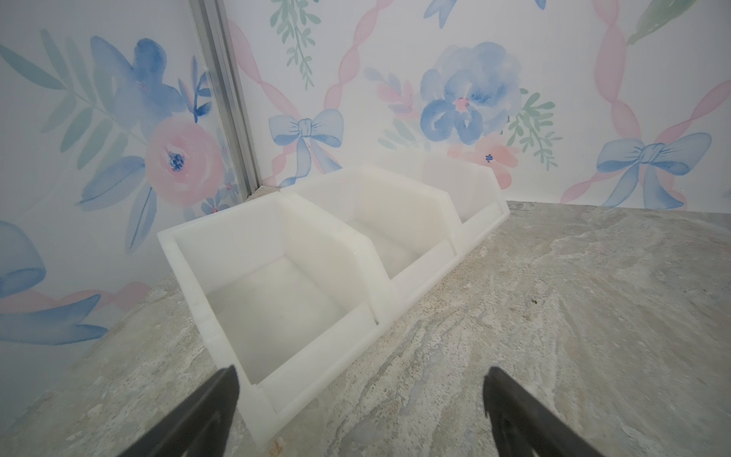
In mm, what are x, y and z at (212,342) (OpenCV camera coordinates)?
(-86, 59, 148)

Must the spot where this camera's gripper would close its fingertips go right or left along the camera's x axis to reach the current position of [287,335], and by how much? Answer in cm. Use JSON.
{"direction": "left", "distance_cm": 6.8}

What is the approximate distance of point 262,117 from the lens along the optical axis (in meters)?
0.480

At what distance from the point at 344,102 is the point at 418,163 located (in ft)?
0.534

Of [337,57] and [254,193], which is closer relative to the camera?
[337,57]

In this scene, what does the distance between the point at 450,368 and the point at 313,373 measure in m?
0.116

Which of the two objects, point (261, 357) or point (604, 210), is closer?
point (261, 357)

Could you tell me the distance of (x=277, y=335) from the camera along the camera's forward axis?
0.787 feet

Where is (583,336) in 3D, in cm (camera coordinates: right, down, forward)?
(20.4, 8.7, 23.3)

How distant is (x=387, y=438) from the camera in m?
0.174

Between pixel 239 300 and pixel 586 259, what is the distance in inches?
16.29

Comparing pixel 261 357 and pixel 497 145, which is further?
pixel 497 145

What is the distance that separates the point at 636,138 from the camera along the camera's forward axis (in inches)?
15.87

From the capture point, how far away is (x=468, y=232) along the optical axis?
0.979 ft

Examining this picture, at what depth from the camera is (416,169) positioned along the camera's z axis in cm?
43.1

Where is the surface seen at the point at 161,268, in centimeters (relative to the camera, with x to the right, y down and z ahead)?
(-28.1, 4.6, 36.2)

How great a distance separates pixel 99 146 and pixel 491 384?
40.2 cm

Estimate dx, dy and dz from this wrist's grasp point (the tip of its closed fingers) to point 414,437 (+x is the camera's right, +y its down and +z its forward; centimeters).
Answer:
(3.7, 7.8, 8.0)

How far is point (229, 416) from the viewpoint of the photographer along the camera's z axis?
89 mm

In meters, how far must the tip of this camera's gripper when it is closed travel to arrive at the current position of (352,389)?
0.123

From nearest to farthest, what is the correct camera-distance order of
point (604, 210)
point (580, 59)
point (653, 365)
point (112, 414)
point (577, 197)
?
point (112, 414), point (653, 365), point (580, 59), point (604, 210), point (577, 197)

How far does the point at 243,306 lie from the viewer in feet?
0.877

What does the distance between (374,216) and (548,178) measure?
12.93 inches

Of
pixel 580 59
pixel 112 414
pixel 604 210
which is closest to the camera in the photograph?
pixel 112 414

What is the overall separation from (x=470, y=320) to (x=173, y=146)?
1.437 ft

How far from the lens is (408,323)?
249 mm

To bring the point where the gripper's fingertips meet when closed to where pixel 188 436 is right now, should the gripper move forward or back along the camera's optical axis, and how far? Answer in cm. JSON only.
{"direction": "back", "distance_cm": 2.6}
